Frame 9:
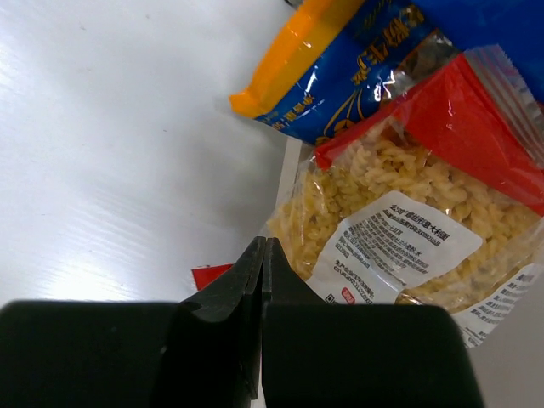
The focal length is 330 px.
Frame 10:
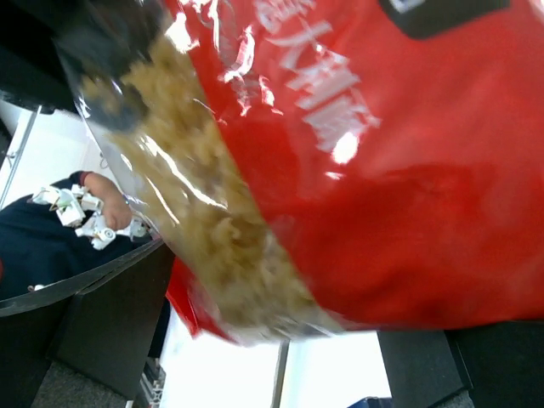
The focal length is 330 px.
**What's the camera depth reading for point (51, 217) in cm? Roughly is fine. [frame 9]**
19 cm

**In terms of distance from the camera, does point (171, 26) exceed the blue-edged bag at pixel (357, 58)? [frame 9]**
yes

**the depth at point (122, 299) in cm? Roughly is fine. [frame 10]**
10 cm

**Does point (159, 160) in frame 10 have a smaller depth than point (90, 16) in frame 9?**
yes

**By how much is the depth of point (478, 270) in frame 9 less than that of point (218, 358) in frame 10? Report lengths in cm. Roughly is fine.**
46 cm

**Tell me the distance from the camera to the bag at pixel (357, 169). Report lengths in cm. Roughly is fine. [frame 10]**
7 cm

